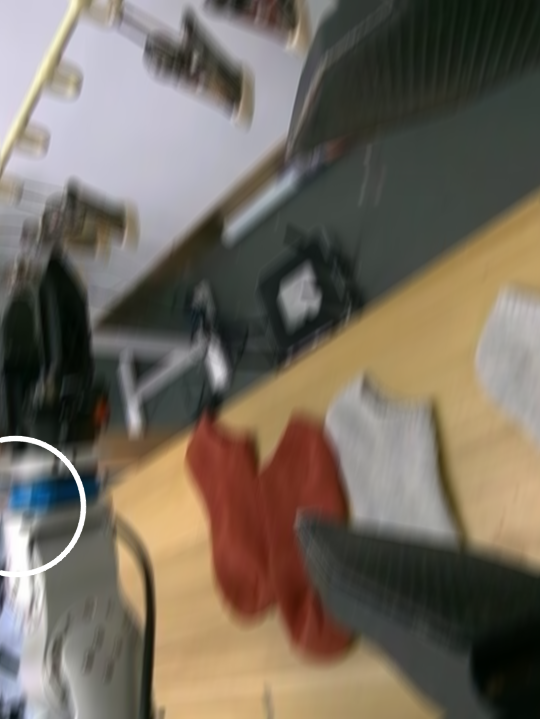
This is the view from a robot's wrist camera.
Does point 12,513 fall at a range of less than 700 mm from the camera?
yes
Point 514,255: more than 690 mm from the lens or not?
no
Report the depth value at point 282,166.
1318 mm
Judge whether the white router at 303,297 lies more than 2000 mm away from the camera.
no
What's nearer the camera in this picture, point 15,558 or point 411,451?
point 15,558
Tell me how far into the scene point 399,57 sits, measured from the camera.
76 mm
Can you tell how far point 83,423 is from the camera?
311 mm
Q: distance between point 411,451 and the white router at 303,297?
862 mm
